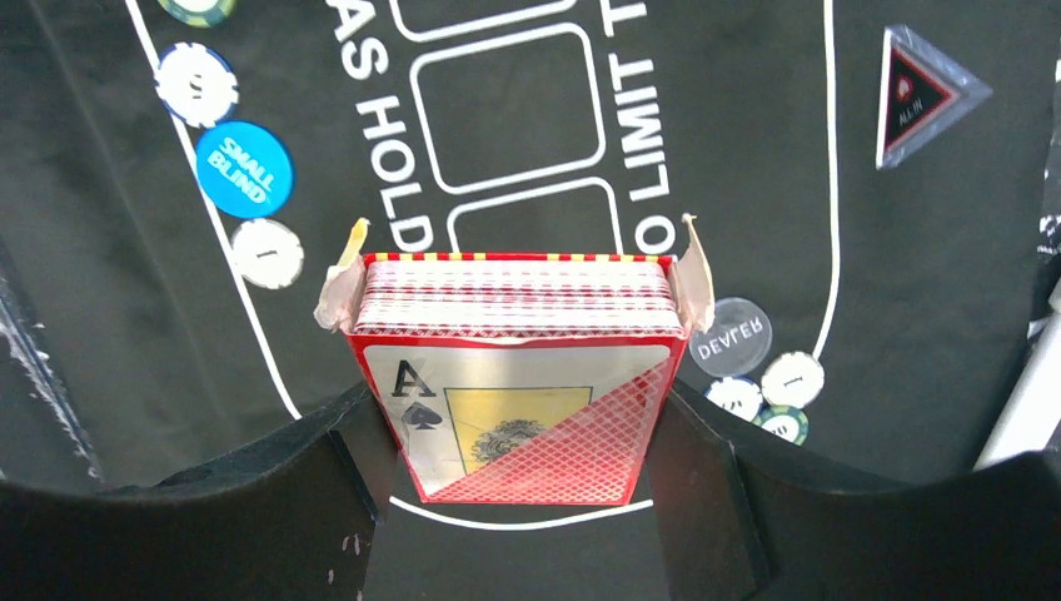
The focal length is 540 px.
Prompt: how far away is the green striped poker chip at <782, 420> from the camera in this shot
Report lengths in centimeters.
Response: Its depth is about 35 cm.

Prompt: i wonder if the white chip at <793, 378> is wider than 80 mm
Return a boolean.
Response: false

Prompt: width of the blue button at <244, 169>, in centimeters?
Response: 5 cm

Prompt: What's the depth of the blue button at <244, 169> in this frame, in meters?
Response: It's roughly 0.29 m from the lens.

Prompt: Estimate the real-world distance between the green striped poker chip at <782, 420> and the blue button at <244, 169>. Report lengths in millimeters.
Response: Around 352 mm.

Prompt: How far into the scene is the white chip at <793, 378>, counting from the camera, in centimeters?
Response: Close to 34 cm.

